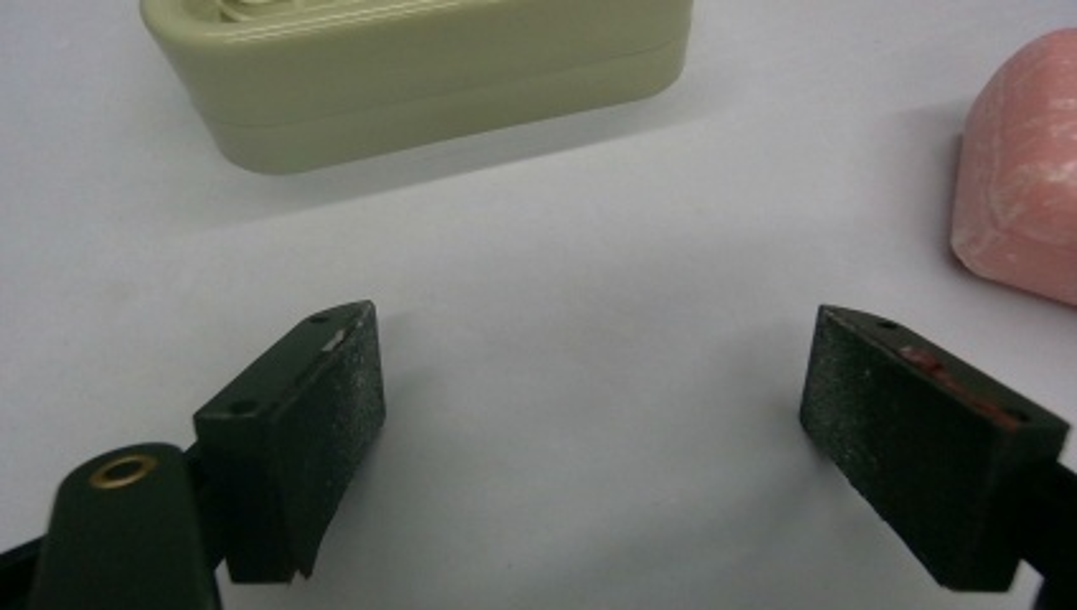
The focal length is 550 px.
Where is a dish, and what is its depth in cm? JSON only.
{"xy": [420, 77], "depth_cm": 11.8}
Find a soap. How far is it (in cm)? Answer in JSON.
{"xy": [1022, 191], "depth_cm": 9.7}
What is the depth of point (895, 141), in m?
0.134
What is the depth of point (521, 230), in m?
0.121
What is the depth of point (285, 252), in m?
0.118
